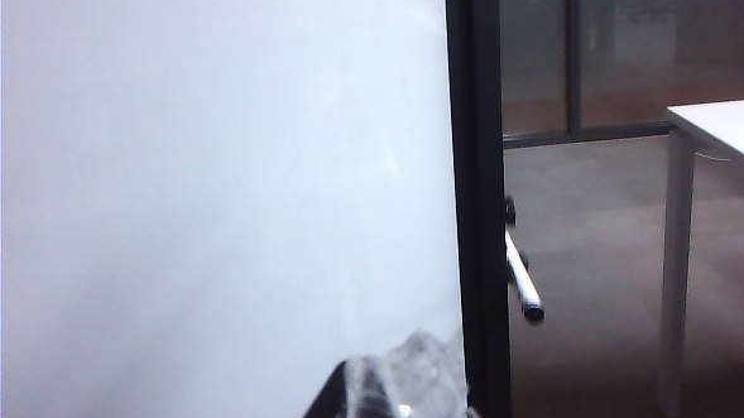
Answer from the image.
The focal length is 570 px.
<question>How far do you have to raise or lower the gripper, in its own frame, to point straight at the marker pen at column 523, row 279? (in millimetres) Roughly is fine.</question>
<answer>Down: 249 mm.</answer>
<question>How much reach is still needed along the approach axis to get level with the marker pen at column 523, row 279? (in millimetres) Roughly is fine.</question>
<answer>Approximately 275 mm.</answer>
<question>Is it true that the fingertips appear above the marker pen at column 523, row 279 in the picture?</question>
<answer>No.</answer>
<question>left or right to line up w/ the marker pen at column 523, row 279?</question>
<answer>Right.</answer>
